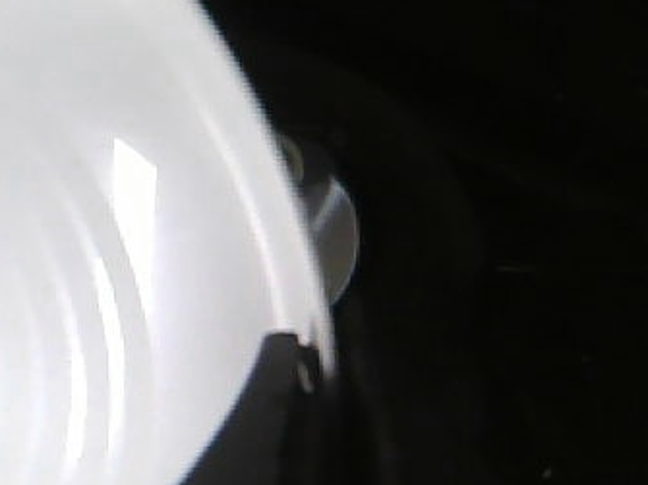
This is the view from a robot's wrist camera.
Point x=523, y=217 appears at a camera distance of 0.201 metres.
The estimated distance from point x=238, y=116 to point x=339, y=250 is 0.076 metres.
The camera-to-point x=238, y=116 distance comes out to 0.123 metres.
